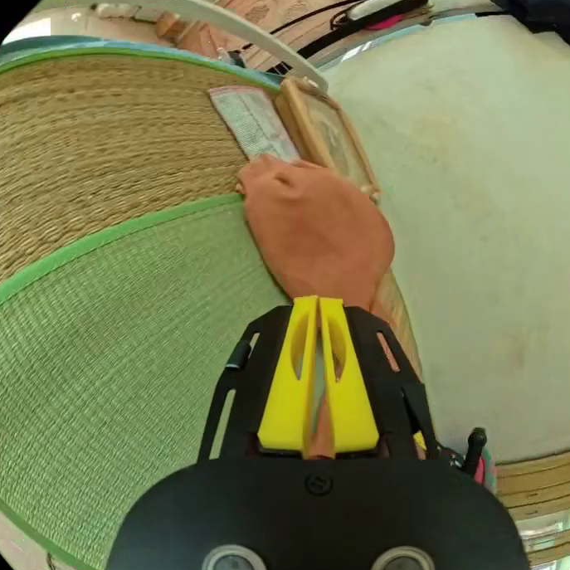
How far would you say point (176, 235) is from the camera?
0.858ft

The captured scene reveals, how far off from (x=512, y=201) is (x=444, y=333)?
0.638 meters

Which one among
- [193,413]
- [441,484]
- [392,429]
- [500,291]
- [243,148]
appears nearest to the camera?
[441,484]

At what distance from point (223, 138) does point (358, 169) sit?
1.727ft

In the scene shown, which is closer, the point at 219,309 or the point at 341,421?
the point at 341,421

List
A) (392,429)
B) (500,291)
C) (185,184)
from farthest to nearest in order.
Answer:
(500,291), (185,184), (392,429)

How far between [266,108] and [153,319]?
49.4 cm

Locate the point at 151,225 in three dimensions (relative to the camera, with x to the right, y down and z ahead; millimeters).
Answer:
(-150, -68, 238)

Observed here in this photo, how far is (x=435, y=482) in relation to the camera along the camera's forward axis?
36 millimetres

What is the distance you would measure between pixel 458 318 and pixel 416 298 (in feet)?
0.706

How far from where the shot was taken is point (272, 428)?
0.207ft

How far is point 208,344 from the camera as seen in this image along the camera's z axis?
0.263m

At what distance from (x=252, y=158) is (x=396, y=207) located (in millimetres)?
642

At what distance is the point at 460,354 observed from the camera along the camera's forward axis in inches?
33.89

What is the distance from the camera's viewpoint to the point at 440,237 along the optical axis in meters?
0.757

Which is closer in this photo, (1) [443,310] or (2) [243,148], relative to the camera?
(2) [243,148]

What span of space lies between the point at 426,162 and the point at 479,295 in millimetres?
573

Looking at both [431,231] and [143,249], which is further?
[431,231]

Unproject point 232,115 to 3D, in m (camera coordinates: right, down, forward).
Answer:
(-0.106, -0.313, 0.370)

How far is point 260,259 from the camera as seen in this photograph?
0.363 metres

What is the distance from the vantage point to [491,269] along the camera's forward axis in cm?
67.7

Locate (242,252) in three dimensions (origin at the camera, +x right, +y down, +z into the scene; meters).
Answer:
(-0.062, -0.047, 0.338)

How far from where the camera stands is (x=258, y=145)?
16.04 inches
